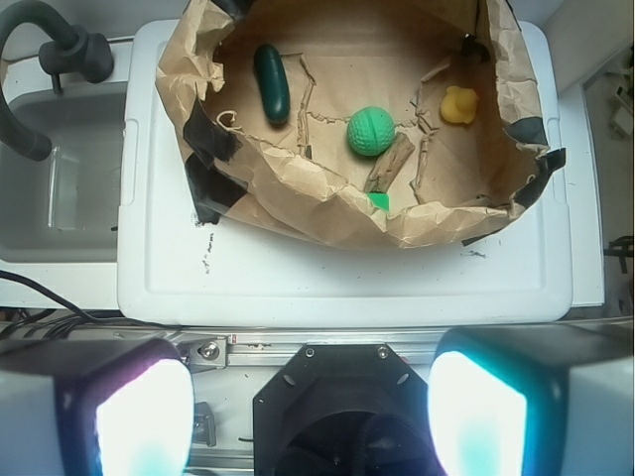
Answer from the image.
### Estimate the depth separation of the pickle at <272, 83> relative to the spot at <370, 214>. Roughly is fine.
112 mm

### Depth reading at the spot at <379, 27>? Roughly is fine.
290 mm

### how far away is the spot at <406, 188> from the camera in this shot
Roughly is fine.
289 mm

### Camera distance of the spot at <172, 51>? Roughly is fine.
198 mm

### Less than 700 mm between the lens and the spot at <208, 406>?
yes

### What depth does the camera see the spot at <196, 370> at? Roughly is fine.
283 mm

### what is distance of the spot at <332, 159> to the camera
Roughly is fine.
291 mm

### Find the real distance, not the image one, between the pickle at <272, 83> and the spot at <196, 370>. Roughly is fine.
258 mm

